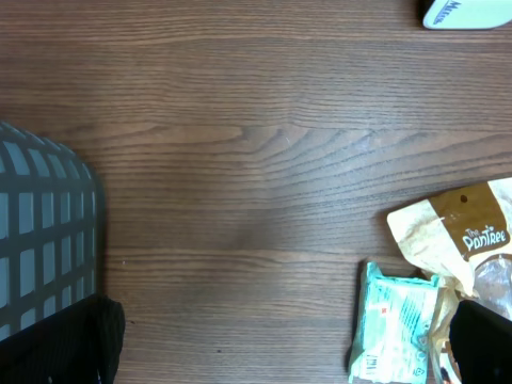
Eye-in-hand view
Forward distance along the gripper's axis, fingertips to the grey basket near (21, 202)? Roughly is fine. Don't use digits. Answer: Four inches.
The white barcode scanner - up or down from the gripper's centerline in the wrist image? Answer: Up.
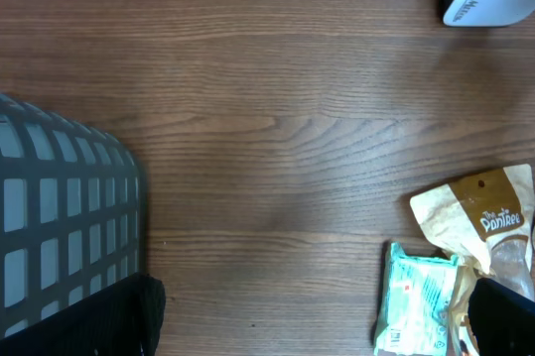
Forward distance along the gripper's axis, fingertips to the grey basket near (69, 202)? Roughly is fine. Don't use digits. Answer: Four inches.
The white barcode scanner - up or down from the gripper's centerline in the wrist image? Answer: Up.
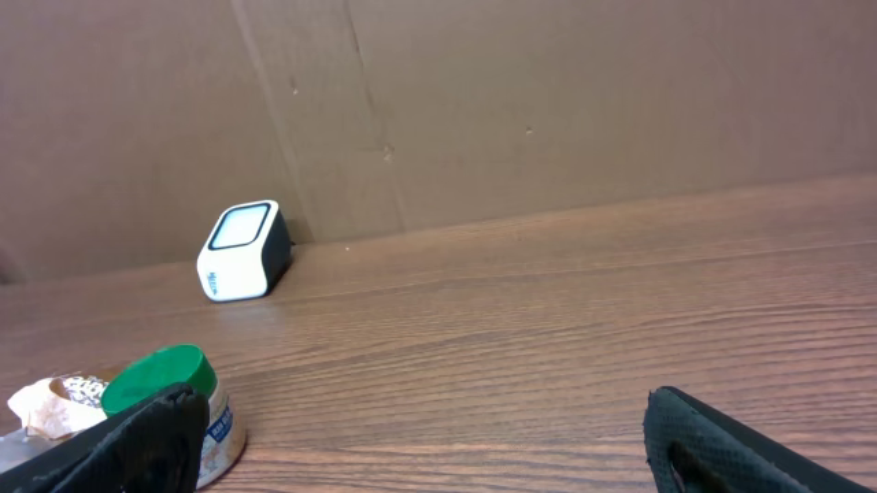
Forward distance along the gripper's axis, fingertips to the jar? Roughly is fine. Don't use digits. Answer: Seven inches.
